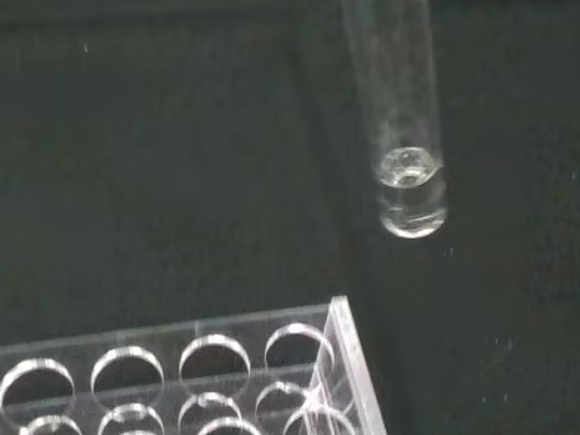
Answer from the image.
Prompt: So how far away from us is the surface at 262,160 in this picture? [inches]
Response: Depth: 15.4 inches.

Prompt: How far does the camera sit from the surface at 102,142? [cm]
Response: Approximately 38.7 centimeters.

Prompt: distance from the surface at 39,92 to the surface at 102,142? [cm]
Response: 4.2 centimeters

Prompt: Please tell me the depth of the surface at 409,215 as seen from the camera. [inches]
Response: Depth: 14.9 inches.

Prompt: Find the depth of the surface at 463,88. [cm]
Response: 43.2 centimeters from the camera.

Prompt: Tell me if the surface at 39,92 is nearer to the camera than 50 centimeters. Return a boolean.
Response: True

